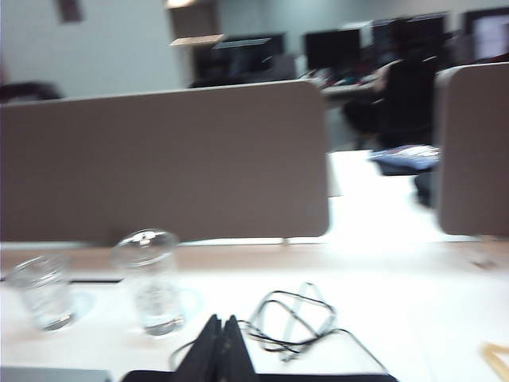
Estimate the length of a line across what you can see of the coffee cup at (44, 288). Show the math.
Actual size ≈ 12.3 cm
Opposite edges: (30, 260), (63, 326)
Apparent size = √((63 − 30)² + (326 − 260)²) = 74 px
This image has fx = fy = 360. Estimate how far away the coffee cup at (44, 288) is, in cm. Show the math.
Depth = focal length × actual size / apparent size = 360 × 12.3 / 74 = 59.8 cm
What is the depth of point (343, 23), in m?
4.083
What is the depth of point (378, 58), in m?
3.774
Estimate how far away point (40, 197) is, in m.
0.804
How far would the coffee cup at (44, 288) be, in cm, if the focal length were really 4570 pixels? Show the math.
Depth = focal length × actual size / apparent size = 4570 × 12.3 / 74 = 759.6 cm
